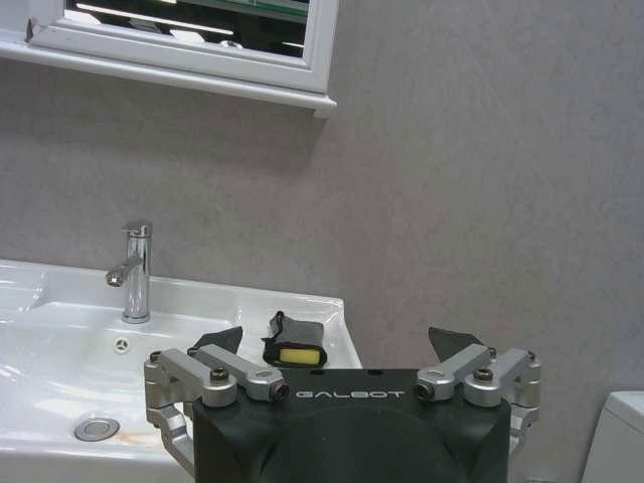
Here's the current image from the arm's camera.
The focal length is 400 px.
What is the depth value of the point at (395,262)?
81.8 cm

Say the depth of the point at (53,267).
74.4 cm

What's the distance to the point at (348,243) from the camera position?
80.2 cm

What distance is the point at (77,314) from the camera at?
70.9 cm

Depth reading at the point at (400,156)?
78.0 cm

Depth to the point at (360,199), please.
78.8 cm

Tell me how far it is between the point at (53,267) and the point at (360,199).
61.7 cm

